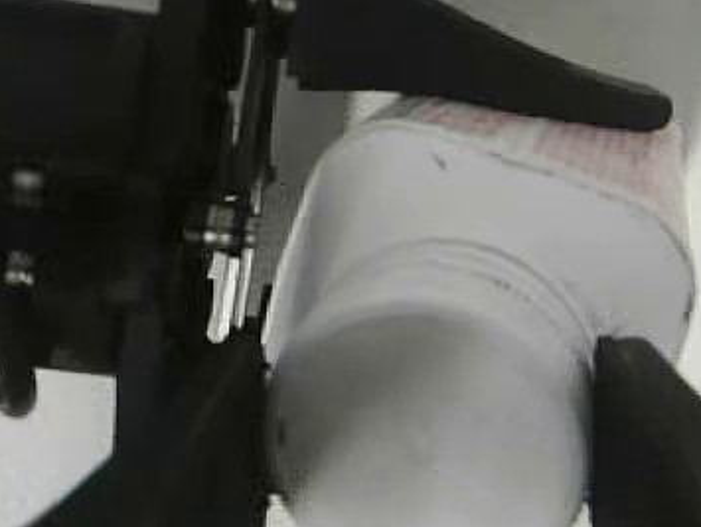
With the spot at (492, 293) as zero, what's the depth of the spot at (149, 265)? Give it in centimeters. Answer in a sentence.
From the viewpoint, the spot at (149, 265) is farther than the spot at (492, 293) by approximately 3.8 cm.

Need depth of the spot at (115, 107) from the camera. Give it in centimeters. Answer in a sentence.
In this image, the depth of the spot at (115, 107) is roughly 14.8 cm.

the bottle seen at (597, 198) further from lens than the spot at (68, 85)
no

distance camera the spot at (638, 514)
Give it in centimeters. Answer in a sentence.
The z-distance from the camera to the spot at (638, 514) is 9.9 cm.

